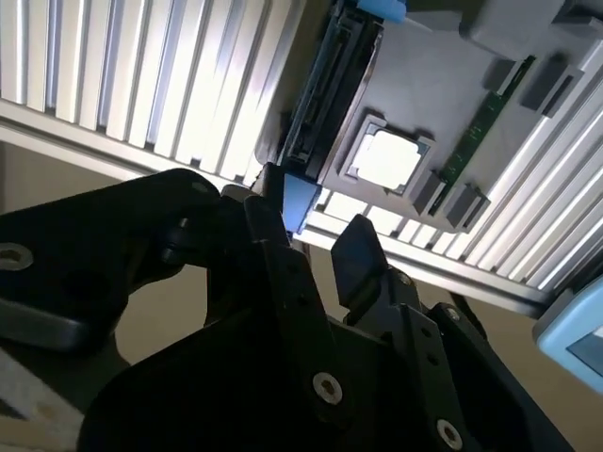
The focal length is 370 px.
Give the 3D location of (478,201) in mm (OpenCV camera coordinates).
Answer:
(153, -20, 318)

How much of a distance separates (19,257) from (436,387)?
83 millimetres

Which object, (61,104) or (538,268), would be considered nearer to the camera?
(61,104)

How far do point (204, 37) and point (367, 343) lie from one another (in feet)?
0.87

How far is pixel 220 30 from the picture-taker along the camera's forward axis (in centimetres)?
27.4

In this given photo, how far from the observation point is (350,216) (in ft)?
1.20

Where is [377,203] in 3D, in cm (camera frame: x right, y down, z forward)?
(7.2, -1.9, 34.6)

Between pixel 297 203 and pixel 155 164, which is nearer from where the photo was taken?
pixel 297 203

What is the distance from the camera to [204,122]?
31.2 cm

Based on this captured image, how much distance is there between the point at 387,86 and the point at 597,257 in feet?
0.94

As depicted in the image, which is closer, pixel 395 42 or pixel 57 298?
pixel 57 298

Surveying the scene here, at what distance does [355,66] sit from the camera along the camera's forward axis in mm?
142

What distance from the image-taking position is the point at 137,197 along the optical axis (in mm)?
93

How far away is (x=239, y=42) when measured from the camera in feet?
0.91

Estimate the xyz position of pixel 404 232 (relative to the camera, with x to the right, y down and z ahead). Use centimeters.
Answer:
(10.3, 0.8, 36.9)

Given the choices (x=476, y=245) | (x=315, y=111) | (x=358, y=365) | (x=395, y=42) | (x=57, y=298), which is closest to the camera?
(x=57, y=298)

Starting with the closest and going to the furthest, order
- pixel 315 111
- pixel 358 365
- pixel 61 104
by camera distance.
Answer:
pixel 358 365 < pixel 315 111 < pixel 61 104

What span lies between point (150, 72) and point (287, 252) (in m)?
0.26

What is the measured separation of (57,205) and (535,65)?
315 millimetres

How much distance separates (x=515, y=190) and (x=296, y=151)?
26.4 centimetres

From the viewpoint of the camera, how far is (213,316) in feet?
0.32

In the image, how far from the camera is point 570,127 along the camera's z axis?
30.5 centimetres

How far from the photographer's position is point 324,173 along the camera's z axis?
6.52 inches
